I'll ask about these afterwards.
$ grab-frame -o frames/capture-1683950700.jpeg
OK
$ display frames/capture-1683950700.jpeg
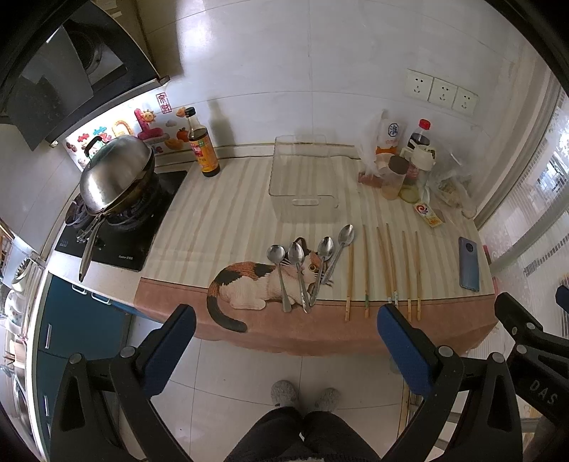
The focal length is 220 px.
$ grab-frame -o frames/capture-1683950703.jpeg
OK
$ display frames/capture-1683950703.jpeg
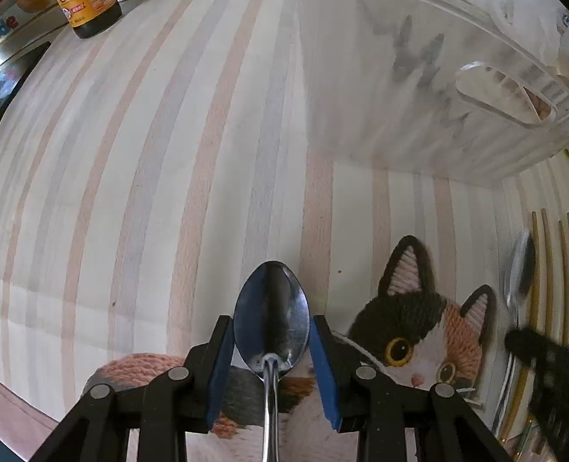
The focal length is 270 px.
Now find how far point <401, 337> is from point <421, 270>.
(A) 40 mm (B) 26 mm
A
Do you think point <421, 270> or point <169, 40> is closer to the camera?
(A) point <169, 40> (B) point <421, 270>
B
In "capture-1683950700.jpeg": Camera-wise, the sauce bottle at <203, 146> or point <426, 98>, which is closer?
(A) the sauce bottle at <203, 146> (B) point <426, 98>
B
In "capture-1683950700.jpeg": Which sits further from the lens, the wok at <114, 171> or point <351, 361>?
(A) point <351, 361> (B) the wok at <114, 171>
A
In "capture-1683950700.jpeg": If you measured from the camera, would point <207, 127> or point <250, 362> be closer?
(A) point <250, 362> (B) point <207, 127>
B
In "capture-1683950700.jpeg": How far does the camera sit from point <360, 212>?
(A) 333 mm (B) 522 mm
B
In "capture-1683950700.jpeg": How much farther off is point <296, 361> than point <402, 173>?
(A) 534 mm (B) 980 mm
A
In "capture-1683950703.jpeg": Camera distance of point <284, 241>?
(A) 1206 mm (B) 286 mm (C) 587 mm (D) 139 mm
D
